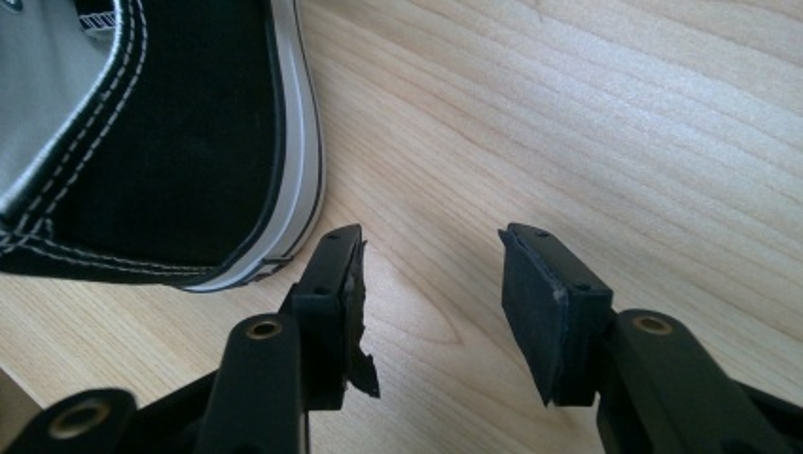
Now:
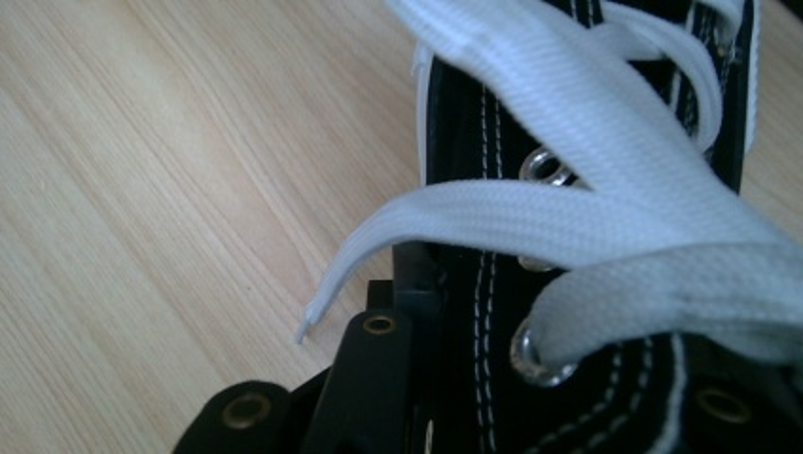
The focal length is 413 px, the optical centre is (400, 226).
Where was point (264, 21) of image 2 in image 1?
out of view
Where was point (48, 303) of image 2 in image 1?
out of view
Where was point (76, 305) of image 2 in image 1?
out of view
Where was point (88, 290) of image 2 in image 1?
out of view
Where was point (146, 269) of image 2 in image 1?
out of view
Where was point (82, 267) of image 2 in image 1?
out of view
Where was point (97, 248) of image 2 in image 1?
out of view
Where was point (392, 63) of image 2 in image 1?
out of view
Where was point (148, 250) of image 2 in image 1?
out of view
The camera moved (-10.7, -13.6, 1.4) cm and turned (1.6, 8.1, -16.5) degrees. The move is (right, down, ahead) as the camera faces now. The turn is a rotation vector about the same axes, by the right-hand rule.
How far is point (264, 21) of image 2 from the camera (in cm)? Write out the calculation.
In image 1: out of view, so can't triangulate
Depth by eye ≈ 14.4 cm
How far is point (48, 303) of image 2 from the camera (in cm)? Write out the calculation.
In image 1: out of view, so can't triangulate
Depth by eye ≈ 13.8 cm
